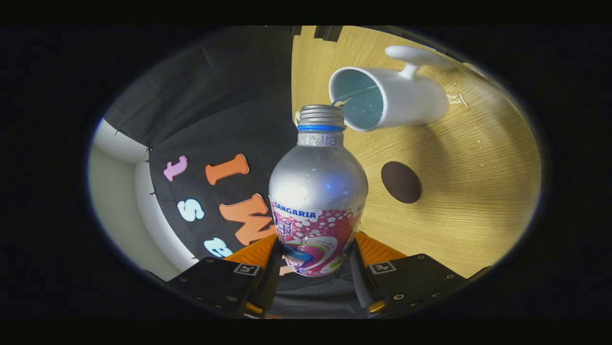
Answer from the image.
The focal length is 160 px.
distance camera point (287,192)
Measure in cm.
8.2
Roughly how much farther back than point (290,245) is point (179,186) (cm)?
62.5
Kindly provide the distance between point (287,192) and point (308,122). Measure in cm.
4.6
